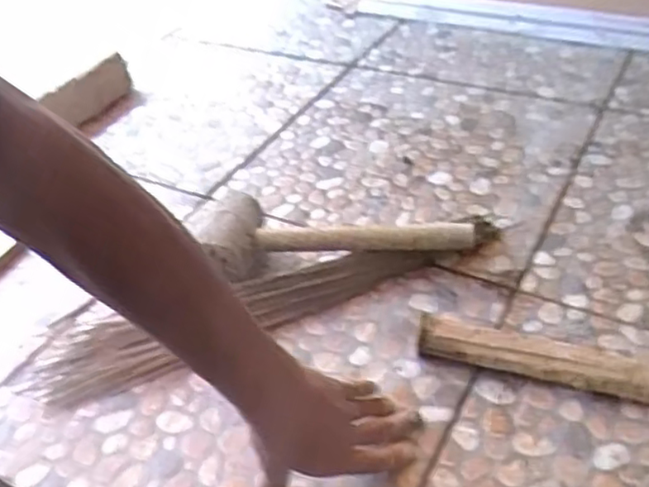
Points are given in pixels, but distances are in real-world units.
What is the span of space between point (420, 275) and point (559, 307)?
141 millimetres

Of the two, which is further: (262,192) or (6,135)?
(262,192)

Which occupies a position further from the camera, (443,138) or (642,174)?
(443,138)

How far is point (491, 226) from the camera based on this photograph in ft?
2.379

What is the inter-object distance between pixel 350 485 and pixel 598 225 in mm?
422

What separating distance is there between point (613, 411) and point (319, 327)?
27.4 cm

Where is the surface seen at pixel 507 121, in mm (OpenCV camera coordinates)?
(259, -173, 942)

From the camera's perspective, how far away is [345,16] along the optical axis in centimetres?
127.5

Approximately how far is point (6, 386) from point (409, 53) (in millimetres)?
816

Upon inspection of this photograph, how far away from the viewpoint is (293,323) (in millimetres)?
666

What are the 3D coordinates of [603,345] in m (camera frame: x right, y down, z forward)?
(0.261, 0.095, 0.624)

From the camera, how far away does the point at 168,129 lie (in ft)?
3.330

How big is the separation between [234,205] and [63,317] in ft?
0.702

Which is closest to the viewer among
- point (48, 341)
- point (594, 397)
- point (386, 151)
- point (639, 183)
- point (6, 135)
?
point (6, 135)

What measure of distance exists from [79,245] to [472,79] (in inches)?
31.88

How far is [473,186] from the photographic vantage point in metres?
0.826

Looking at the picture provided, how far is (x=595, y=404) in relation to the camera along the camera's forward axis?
1.857ft

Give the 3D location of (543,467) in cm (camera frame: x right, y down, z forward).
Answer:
(17.5, 17.9, 53.4)

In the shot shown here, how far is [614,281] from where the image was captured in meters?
0.687

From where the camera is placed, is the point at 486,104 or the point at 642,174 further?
the point at 486,104

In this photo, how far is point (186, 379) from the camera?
0.626m

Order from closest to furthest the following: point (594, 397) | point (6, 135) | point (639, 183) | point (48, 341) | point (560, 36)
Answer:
point (6, 135) < point (594, 397) < point (48, 341) < point (639, 183) < point (560, 36)

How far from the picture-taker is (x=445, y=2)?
1.224m
